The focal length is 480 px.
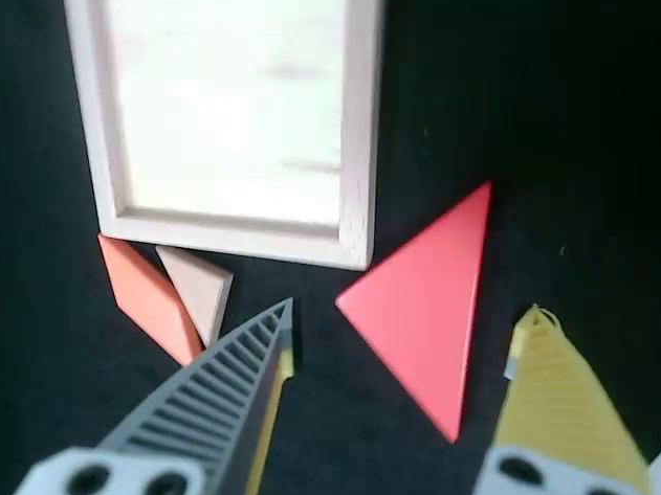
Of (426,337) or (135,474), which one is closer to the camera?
(135,474)

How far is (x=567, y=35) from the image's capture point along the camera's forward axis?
0.13 metres

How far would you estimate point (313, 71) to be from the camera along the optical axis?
0.520 feet

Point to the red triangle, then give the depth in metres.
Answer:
(425,300), 0.166 metres

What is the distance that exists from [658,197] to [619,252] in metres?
0.02

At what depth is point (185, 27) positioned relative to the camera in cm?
17.0

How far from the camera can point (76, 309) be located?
244 mm

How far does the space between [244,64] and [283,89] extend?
0.056ft

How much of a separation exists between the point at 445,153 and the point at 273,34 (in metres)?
0.07

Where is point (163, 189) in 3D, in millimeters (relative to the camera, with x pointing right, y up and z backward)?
(-69, 24, -195)

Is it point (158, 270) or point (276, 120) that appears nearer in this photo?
point (276, 120)

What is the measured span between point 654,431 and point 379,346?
0.09 m

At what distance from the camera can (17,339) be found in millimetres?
271

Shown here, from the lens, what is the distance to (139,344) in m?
0.23

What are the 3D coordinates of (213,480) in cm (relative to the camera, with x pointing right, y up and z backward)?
(-1.8, -3.6, -7.3)

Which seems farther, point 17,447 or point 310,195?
point 17,447

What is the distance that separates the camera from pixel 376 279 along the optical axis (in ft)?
0.56

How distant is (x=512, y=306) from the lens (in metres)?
0.16
